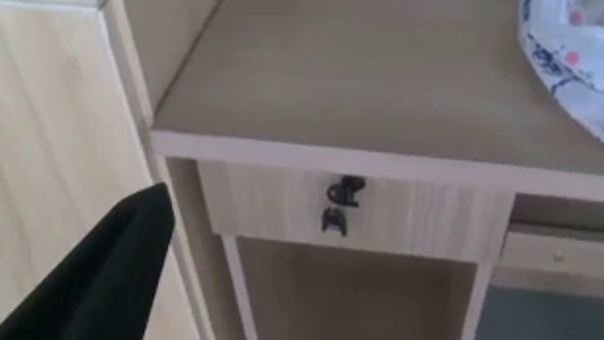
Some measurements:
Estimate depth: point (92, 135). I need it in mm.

Looks like 566mm.

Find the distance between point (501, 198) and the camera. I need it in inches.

21.1in.

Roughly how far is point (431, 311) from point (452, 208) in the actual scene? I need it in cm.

Somewhere around 50.4cm.

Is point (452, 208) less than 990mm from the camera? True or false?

True.

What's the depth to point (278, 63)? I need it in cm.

Approximately 60.7cm.

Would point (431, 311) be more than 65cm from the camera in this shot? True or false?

True.

